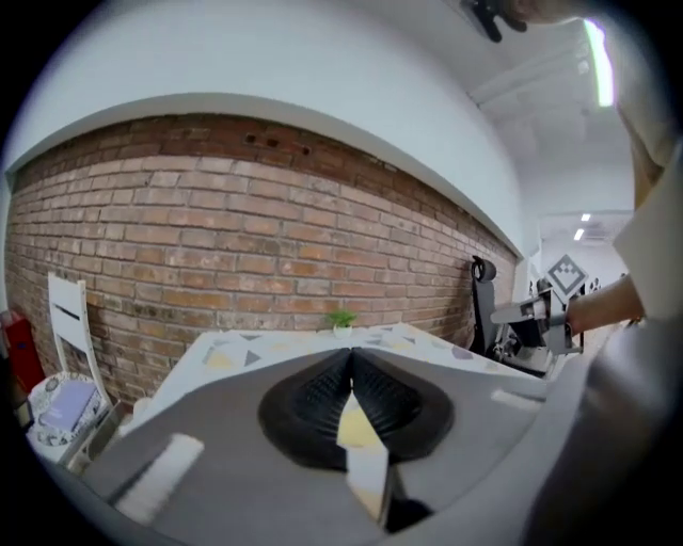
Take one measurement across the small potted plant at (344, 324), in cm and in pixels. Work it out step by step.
Real span ≈ 9.5 cm
Opposite edges: (339, 309), (349, 336)
Apparent span = √((349 − 339)² + (336 − 309)²) = 29 px
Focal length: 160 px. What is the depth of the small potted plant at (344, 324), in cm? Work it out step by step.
Distance from the camera = focal length × real span / apparent span = 160 × 9.5 / 29 = 52.4 cm
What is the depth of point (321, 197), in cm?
52.1
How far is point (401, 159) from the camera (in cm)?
53.0
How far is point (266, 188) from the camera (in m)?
0.445
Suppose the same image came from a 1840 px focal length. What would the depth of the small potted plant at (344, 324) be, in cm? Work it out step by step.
Distance from the camera = focal length × real span / apparent span = 1840 × 9.5 / 29 = 602.8 cm
